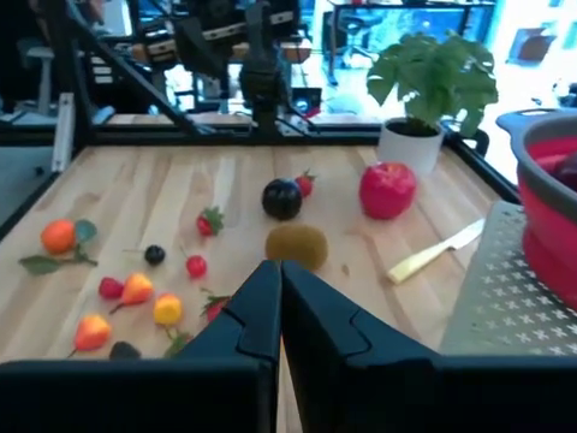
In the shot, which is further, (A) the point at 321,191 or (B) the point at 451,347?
(A) the point at 321,191

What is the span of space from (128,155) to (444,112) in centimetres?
54.1

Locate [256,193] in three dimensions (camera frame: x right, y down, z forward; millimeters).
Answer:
(-52, -37, 619)

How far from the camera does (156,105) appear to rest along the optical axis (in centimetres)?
73.2

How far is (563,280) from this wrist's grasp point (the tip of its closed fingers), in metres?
0.202

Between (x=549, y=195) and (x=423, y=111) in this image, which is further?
(x=423, y=111)

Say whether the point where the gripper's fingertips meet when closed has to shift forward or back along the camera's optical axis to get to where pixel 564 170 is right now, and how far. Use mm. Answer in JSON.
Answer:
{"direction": "forward", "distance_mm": 139}

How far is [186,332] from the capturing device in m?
0.382

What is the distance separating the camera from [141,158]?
709 millimetres

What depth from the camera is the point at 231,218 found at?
556 millimetres

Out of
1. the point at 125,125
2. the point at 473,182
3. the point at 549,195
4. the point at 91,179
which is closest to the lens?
the point at 549,195

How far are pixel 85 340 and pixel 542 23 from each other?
16.341 feet

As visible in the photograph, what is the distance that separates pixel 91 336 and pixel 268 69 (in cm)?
51.5

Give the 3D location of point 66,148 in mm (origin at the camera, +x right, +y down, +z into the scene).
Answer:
(-402, -123, 669)

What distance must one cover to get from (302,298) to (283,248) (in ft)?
1.203

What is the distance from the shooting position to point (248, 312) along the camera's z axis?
0.074 m

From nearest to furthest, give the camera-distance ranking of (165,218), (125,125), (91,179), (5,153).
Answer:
1. (165,218)
2. (91,179)
3. (125,125)
4. (5,153)

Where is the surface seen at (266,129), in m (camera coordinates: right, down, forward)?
(-0.045, -0.171, 0.766)

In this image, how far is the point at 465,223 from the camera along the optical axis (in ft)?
1.890

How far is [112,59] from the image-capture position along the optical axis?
68.9 cm

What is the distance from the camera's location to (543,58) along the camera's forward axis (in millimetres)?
4196

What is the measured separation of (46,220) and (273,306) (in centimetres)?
56.3

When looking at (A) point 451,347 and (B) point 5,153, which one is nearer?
(A) point 451,347

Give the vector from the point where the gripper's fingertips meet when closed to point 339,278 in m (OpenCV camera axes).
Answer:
(0.059, 0.054, 0.355)

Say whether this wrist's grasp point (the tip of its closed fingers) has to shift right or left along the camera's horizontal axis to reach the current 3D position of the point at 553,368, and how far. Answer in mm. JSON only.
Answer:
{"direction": "right", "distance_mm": 25}

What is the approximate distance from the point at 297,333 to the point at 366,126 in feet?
2.606

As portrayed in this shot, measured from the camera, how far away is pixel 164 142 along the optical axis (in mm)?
756
